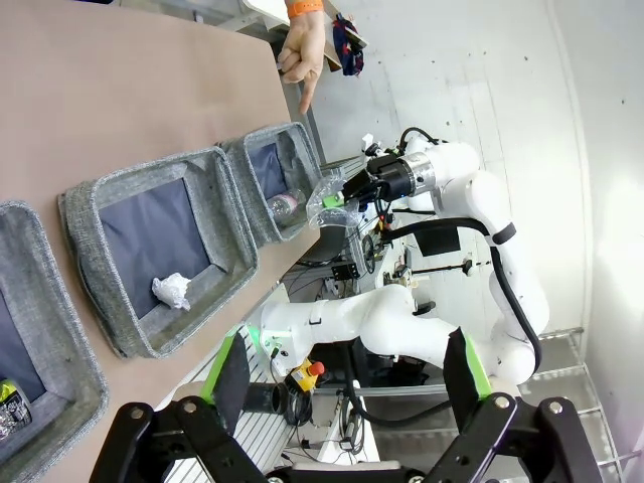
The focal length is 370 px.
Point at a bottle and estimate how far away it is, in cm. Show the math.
Location: (285, 203)
Edge pixels: (282, 193), (293, 216)
Size in the image = √((293 − 282)² + (216 − 193)²) = 25 px
Real size ≈ 5.7 cm
Distance = focal length × real size / size in the image = 370 × 5.7 / 25 = 84.4 cm
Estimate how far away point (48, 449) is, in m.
0.225
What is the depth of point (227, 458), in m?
0.077
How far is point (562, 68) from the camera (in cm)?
255.8
